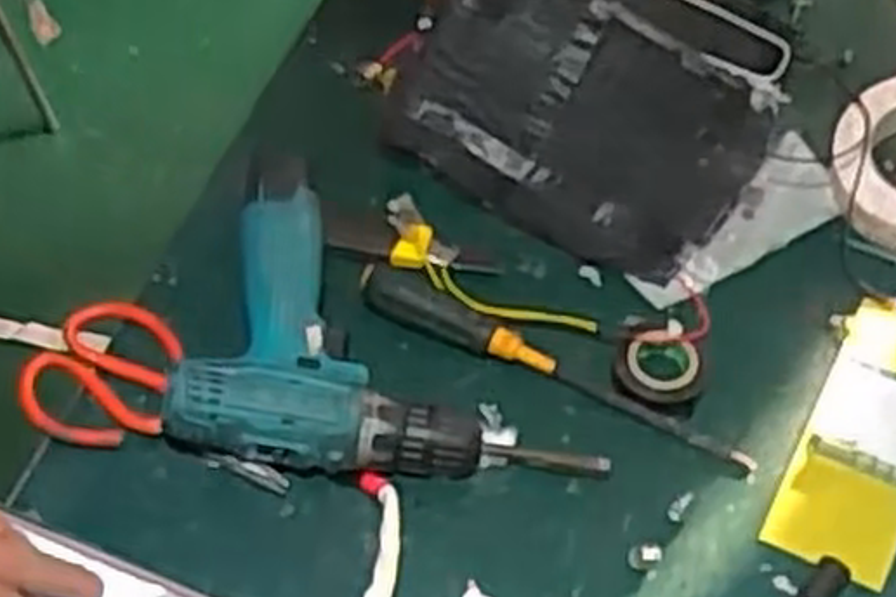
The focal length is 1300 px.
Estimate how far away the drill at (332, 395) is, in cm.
79.5
